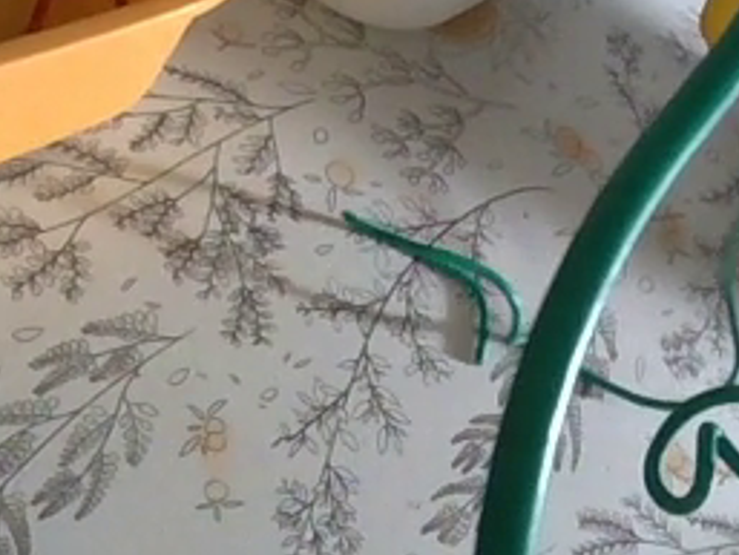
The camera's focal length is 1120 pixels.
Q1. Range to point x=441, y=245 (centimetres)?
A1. 33.8

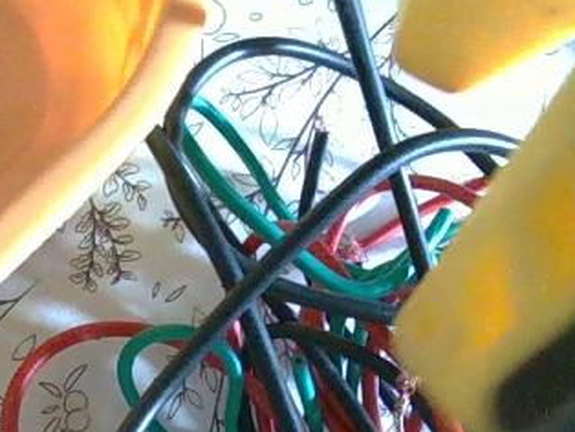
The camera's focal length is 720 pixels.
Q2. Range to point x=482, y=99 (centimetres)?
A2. 18.7

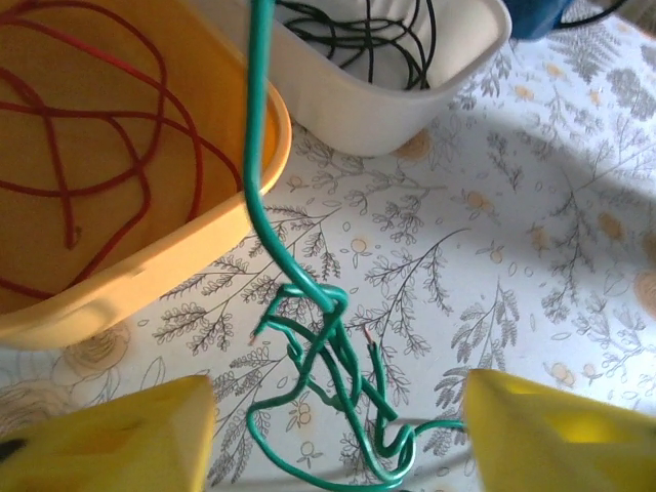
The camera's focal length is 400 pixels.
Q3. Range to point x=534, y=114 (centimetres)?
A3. 32.5

